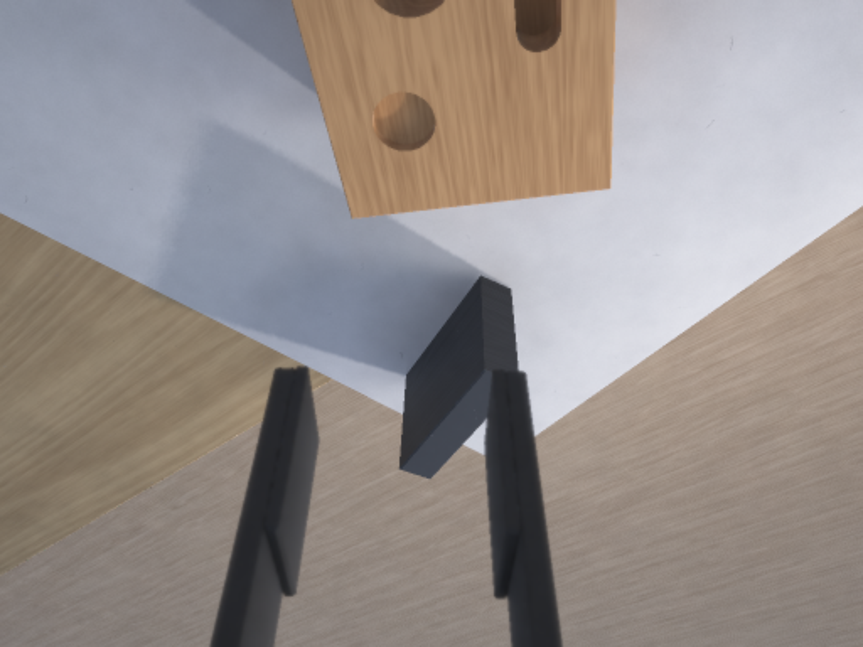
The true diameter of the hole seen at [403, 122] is 0.02 m.
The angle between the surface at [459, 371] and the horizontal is 90 deg.
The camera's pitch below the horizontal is 47 deg.
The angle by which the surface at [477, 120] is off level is 0 deg.
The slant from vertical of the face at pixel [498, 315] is 0 deg.
